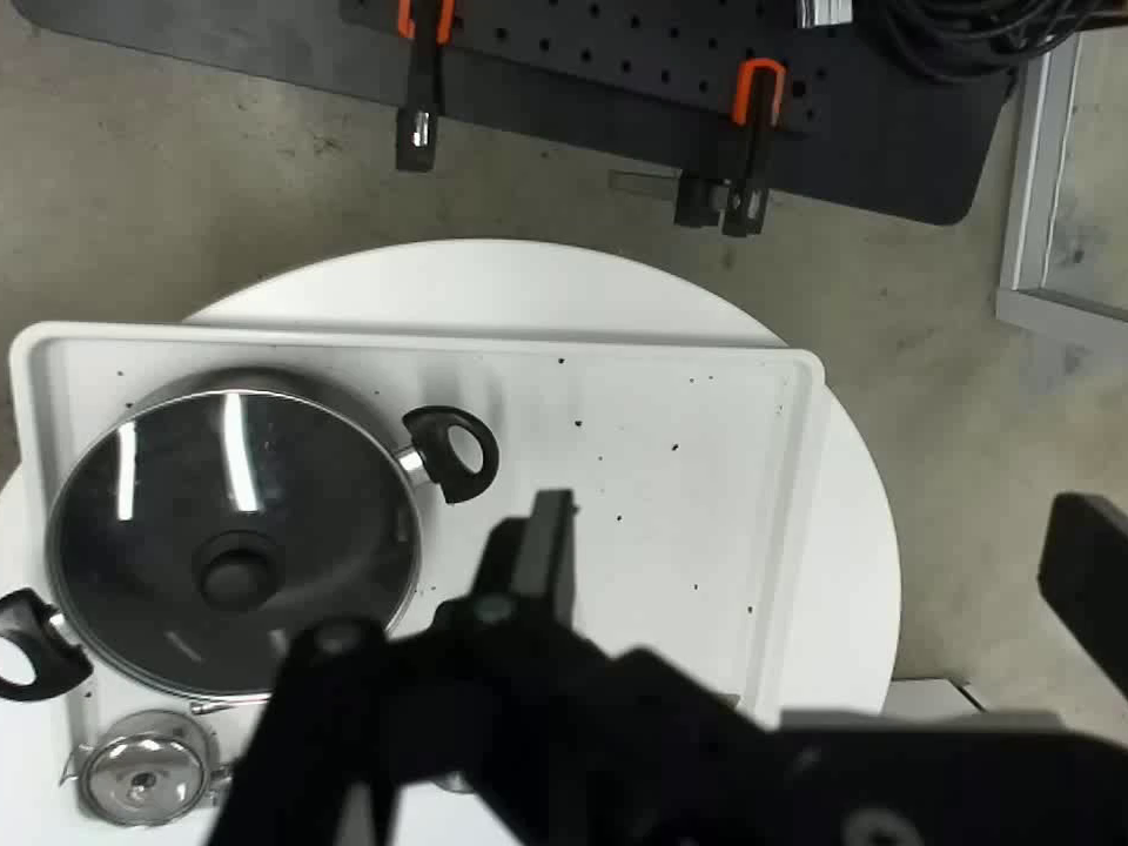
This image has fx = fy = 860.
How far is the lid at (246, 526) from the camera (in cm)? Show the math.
True size ≈ 24.8 cm
Edge pixels: (77, 622), (383, 450)
Size in pixels = sqrt((383 - 77)^2 + (622 - 450)^2) = 351 px
Distance from the camera = focal length * true size / size in pixels = 860 * 24.8 / 351 = 60.8 cm
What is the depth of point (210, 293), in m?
1.423
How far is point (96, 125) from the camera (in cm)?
130.8
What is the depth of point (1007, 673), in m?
2.183
